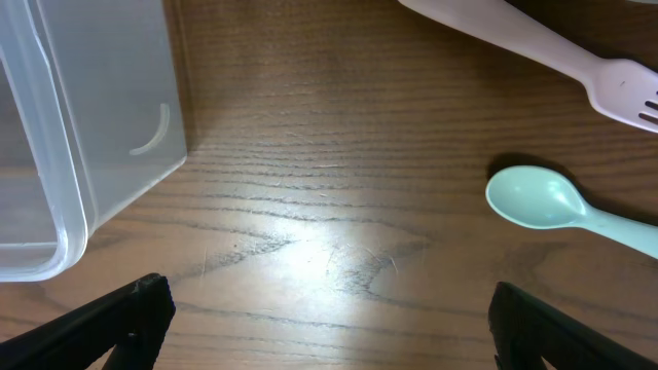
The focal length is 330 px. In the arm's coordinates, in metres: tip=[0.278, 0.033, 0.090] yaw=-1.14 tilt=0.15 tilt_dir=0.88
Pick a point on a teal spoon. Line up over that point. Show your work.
Teal spoon: pixel (533, 196)
Going straight down, the gripper lands at: (338, 191)
Error right in the image ~ 0.104 m
Error up in the image ~ 0.003 m
Image right, in the arm's axes = (cos(yaw), sin(yaw)) = (cos(-1.14), sin(-1.14)) = (0.418, -0.909)
Image up, in the arm's axes = (-sin(yaw), cos(yaw)) = (0.909, 0.418)
Move = error right * image right + error up * image up = 0.104 * (0.418, -0.909) + 0.003 * (0.909, 0.418) = (0.046, -0.093) m
Target = tip + move = (0.278, 0.033) + (0.046, -0.093) = (0.324, -0.060) m
Distance to move = sqrt(0.046**2 + (-0.093)**2) = 0.104 m
Already lined up (within 0.02 m)? 0.104 >= 0.02, so no
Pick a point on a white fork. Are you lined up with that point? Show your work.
White fork: pixel (620, 82)
Going straight down, the gripper lands at: (338, 191)
Error right in the image ~ 0.133 m
Error up in the image ~ 0.061 m
Image right, in the arm's axes = (cos(yaw), sin(yaw)) = (cos(-1.14), sin(-1.14)) = (0.418, -0.909)
Image up, in the arm's axes = (-sin(yaw), cos(yaw)) = (0.909, 0.418)
Move = error right * image right + error up * image up = 0.133 * (0.418, -0.909) + 0.061 * (0.909, 0.418) = (0.111, -0.095) m
Target = tip + move = (0.278, 0.033) + (0.111, -0.095) = (0.389, -0.062) m
Distance to move = sqrt(0.111**2 + (-0.095)**2) = 0.146 m
Lined up (within 0.02 m)? 0.146 >= 0.02, so no
